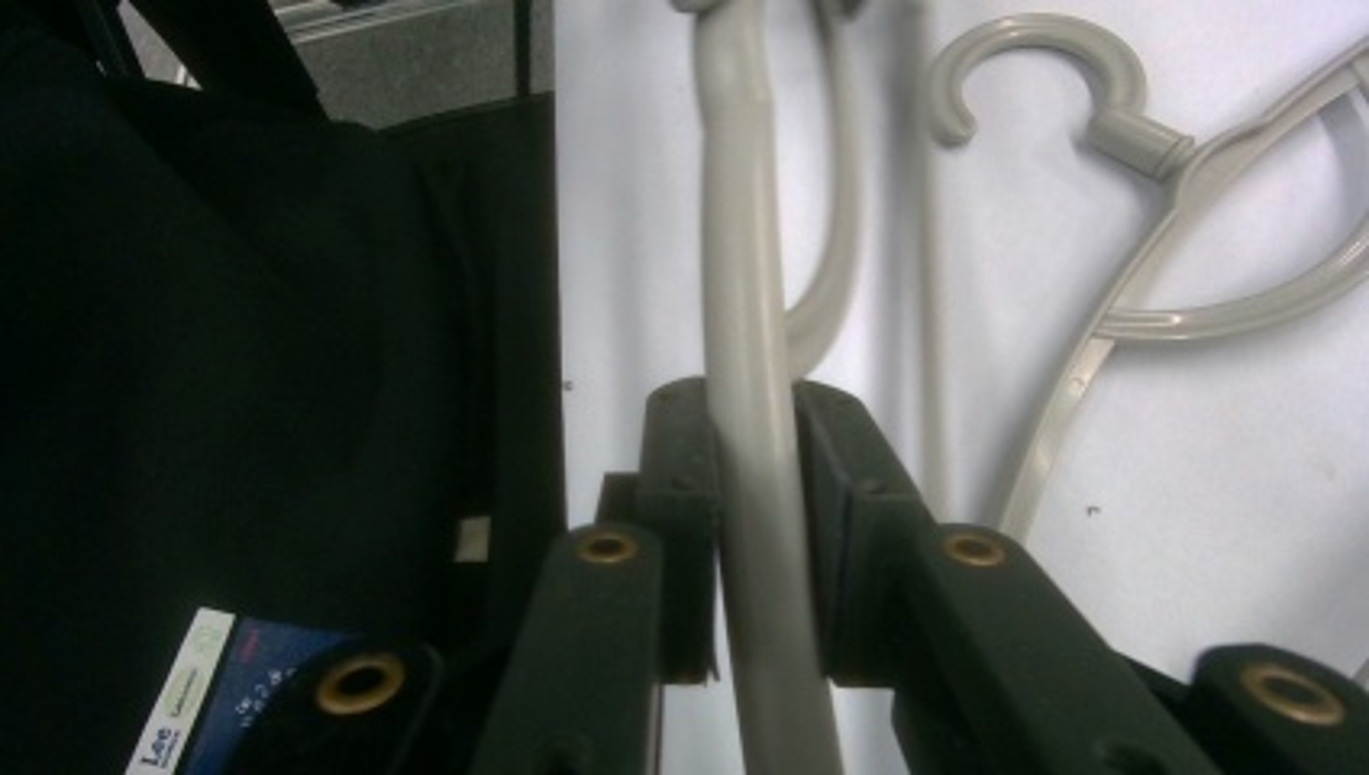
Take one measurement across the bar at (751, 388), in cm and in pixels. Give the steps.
Actual size ≈ 1.1 cm
Edges: (709, 393), (789, 385)
Size in pixels = √((789 − 709)² + (393 − 385)²) = 80 px
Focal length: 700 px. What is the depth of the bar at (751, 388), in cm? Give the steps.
Depth = focal length × actual size ÷ size in pixels = 700 × 1.1 ÷ 80 = 9.6 cm
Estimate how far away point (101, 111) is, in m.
0.24
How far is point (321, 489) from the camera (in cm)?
24.7
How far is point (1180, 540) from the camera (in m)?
0.17
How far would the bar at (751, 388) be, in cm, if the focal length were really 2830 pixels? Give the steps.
Depth = focal length × actual size ÷ size in pixels = 2830 × 1.1 ÷ 80 = 38.9 cm
